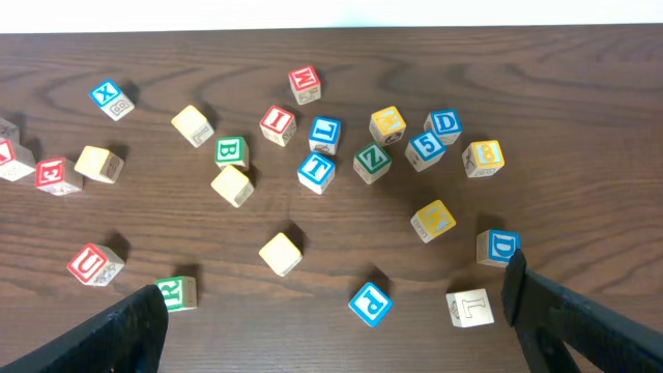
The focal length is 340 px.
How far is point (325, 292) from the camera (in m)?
0.344
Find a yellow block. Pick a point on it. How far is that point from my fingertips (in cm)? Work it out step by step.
Where the fingertips would meet: at (327, 308), depth ≈ 9.5 cm
Yellow block: at (280, 253), depth ≈ 32.8 cm
Forward = object depth - fingertip depth = 32.8 - 9.5 = 23.3 cm
Right of the fingertips ≈ -4.6 cm
Down from the fingertips ≈ 3.2 cm
Total distance = √(forward² + right² + down²) = √(23.3² + (-4.6)² + 3.2²) = 24.0 cm
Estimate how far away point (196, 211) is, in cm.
37.5
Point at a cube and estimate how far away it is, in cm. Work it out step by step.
Pixel: (95, 265)
Opposite edges: (79, 251), (111, 279)
Apparent size = √((111 - 79)² + (279 - 251)²) = 43 px
True size ≈ 4.1 cm
Depth = focal length × true size / apparent size = 340 × 4.1 / 43 = 32.4 cm
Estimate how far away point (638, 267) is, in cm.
34.7
